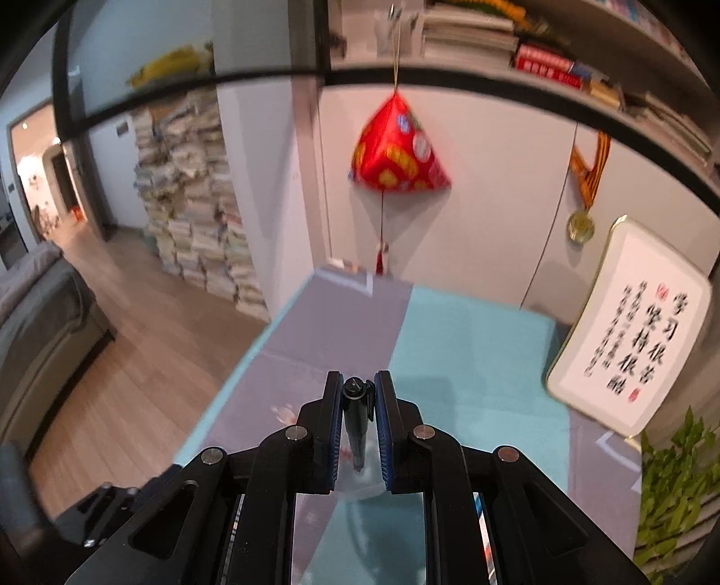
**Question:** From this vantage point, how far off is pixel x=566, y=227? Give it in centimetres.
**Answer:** 42.9

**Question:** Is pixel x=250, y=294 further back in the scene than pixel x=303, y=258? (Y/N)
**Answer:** Y

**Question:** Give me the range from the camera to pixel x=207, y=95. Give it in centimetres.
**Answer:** 54.2

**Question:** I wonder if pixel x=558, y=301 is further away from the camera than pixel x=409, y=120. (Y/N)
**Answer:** Y

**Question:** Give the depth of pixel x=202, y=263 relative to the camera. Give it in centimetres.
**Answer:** 112.6

